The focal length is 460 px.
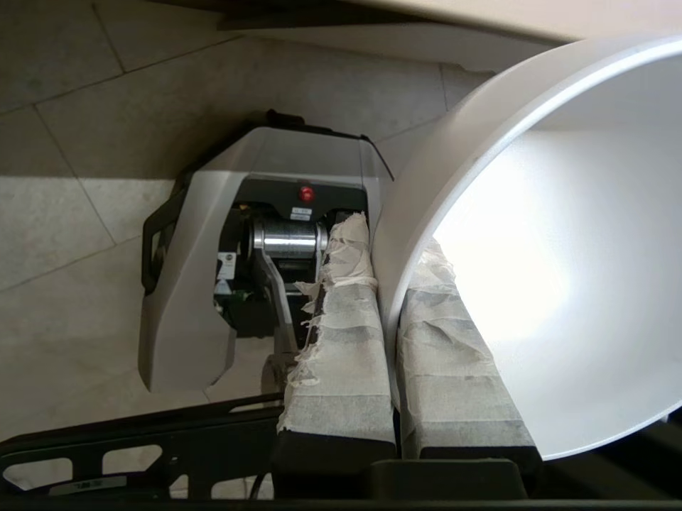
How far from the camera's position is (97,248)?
105.6cm

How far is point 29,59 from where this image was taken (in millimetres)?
873

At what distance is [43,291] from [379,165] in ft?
2.675

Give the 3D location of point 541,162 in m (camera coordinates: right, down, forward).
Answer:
(0.052, -0.024, 0.118)

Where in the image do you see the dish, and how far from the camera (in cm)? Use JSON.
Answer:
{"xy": [597, 249], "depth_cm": 13.2}

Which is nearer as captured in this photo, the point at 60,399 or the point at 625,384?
the point at 625,384

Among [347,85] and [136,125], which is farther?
[347,85]

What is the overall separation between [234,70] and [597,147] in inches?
40.21

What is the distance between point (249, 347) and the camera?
1.209 m

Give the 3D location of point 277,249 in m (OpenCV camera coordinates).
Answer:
(-0.139, -0.013, 0.990)

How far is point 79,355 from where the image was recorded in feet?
3.691

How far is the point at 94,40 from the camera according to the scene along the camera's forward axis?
89.8cm

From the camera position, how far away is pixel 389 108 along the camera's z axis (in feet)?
3.862

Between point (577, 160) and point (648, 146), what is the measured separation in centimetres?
1.6

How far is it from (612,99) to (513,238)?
4.4cm

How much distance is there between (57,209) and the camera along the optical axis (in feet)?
3.264

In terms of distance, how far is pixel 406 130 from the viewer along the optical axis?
48.05 inches

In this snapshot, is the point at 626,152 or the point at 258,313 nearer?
the point at 626,152
